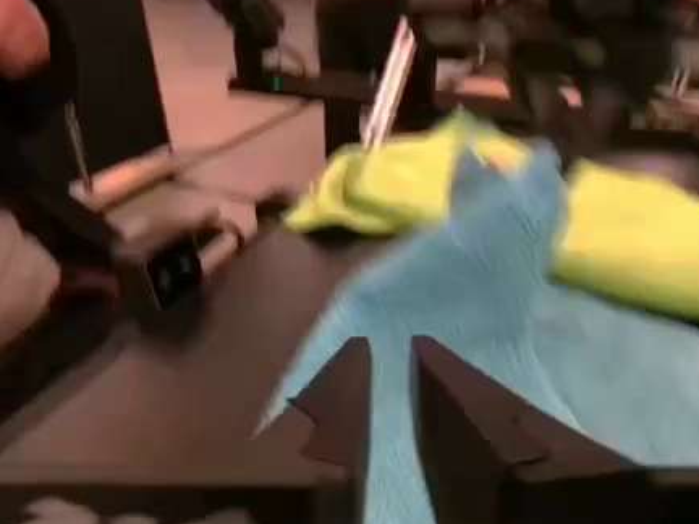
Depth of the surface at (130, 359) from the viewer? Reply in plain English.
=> The estimated depth of the surface at (130, 359) from the camera is 28.9 centimetres.
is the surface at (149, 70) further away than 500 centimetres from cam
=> Nope
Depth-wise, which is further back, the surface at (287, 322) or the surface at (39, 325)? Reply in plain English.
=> Between the surface at (287, 322) and the surface at (39, 325), the object deeper in the scene is the surface at (39, 325).
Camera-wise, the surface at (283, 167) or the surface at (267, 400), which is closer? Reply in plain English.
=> Checking the surface at (283, 167) against the surface at (267, 400), the one with less depth is the surface at (267, 400).
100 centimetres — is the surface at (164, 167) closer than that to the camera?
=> Nope
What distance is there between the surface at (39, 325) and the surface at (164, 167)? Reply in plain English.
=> Taking depth into account, the surface at (39, 325) and the surface at (164, 167) are 193.9 centimetres apart.
